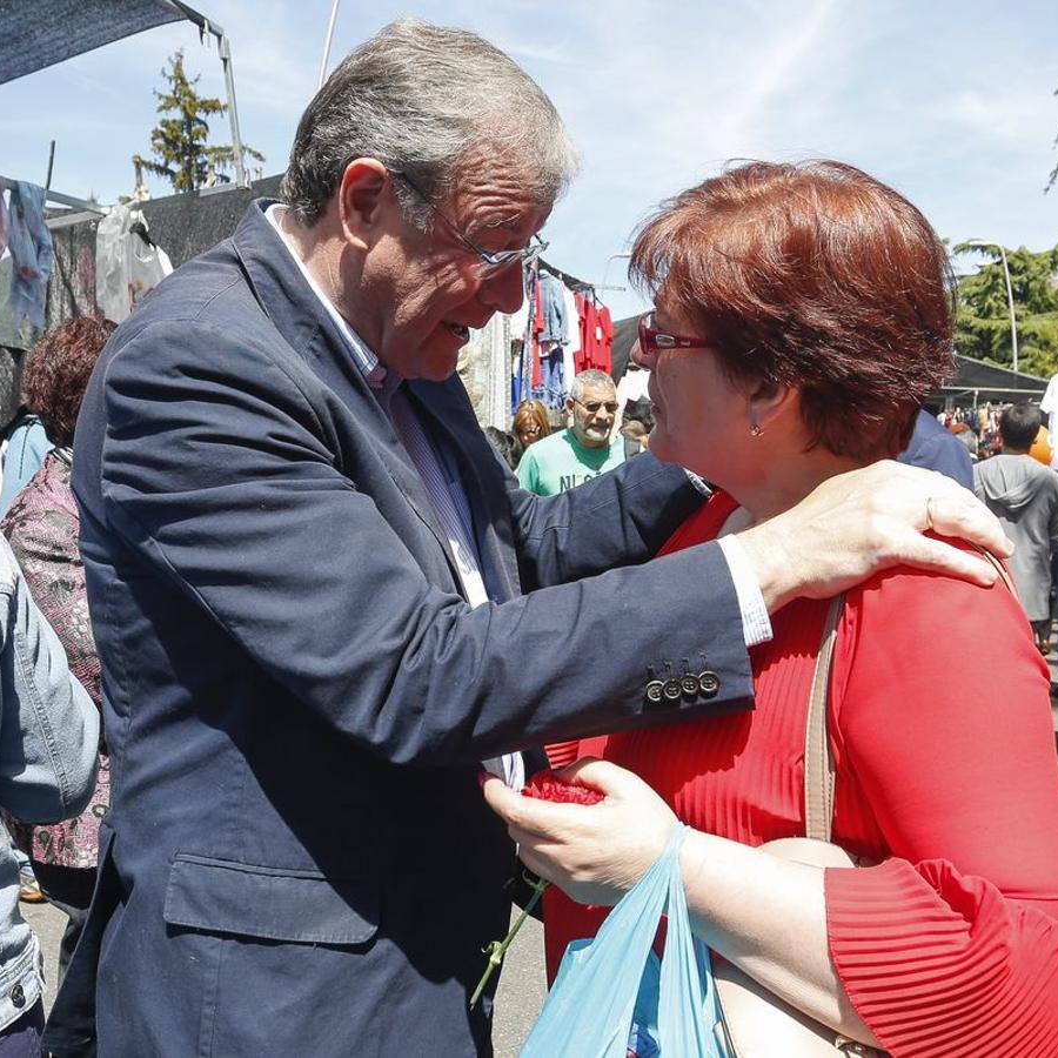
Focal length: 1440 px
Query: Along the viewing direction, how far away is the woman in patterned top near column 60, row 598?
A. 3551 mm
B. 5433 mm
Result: A
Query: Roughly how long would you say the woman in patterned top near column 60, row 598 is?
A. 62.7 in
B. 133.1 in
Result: A
